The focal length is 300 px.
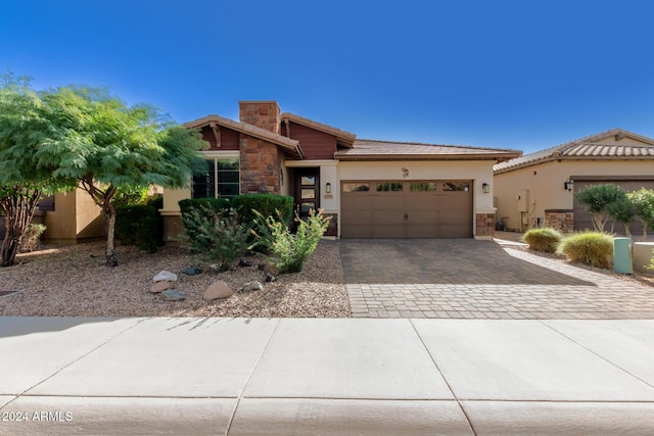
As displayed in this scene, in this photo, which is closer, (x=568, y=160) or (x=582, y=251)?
(x=582, y=251)

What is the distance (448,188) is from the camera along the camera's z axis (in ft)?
40.5

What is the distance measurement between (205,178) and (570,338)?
9.92 metres

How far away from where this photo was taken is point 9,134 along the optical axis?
579cm

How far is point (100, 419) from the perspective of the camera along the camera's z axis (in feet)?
7.55

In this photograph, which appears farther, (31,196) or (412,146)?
(412,146)

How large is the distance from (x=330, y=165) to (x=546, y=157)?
9.96m

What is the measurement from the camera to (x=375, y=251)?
9.53 m

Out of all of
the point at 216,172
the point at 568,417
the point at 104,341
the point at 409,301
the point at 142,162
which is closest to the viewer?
the point at 568,417

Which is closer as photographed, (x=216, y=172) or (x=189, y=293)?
(x=189, y=293)

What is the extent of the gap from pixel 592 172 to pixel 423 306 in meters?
13.8

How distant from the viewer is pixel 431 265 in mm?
7613

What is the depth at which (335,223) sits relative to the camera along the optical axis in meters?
12.1

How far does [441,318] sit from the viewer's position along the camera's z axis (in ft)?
14.2

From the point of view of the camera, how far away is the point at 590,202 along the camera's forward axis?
9859mm

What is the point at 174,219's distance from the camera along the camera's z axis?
9.79m

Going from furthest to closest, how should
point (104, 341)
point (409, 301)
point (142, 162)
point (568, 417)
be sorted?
point (142, 162) > point (409, 301) > point (104, 341) > point (568, 417)

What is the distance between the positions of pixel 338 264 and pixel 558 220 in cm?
1143

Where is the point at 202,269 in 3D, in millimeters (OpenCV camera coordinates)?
(-2812, 1157, 6707)

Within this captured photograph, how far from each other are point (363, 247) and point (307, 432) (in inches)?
322

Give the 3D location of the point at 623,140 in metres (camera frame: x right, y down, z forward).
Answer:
(18.03, -4.72, 17.98)

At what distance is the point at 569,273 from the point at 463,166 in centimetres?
627

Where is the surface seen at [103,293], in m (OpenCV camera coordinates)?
(-4.05, 1.37, 5.37)
